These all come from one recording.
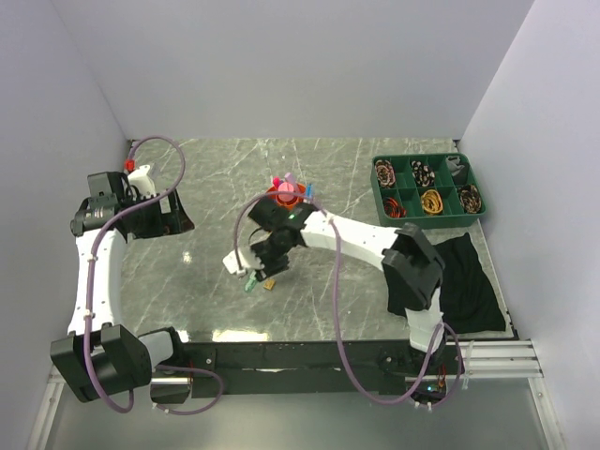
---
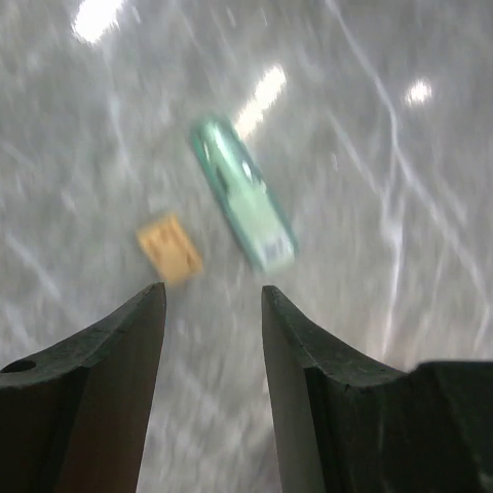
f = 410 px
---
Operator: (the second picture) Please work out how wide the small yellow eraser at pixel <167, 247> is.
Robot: around 2.3 cm
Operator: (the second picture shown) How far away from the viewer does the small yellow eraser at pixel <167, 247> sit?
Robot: around 20.6 cm
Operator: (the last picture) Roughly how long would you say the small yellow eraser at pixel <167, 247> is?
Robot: around 3.4 cm
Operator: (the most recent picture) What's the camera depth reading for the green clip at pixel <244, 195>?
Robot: around 20.4 cm
